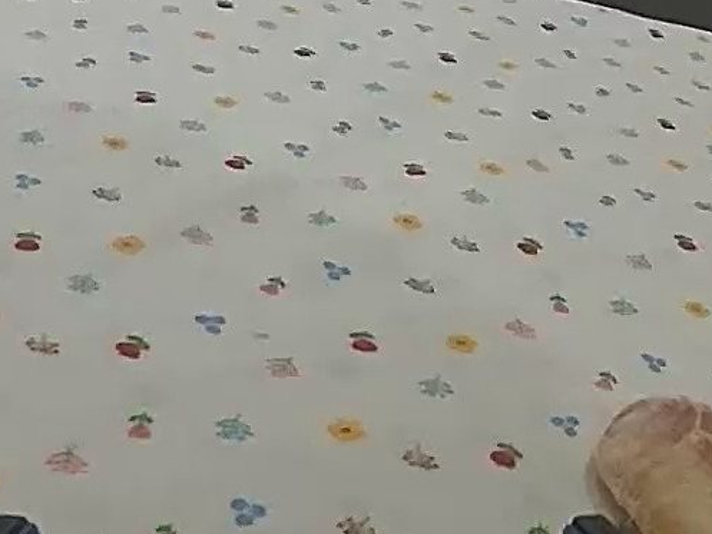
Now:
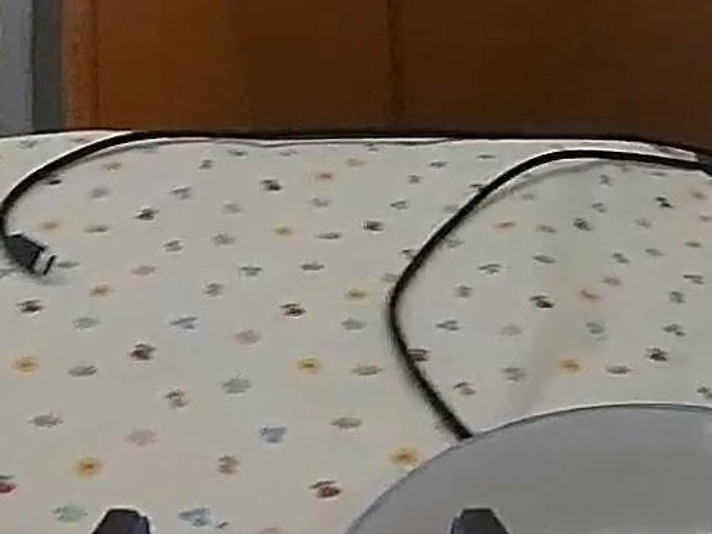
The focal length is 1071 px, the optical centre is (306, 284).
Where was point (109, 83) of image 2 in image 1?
out of view
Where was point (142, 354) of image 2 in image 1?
out of view
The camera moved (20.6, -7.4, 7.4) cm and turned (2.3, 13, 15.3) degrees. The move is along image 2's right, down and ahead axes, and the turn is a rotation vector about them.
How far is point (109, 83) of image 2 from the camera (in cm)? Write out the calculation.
Same point in image 1: out of view, so can't triangulate
Depth by eye ≈ 47.2 cm
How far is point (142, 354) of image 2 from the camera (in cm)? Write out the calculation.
Same point in image 1: out of view, so can't triangulate
Depth by eye ≈ 33.0 cm
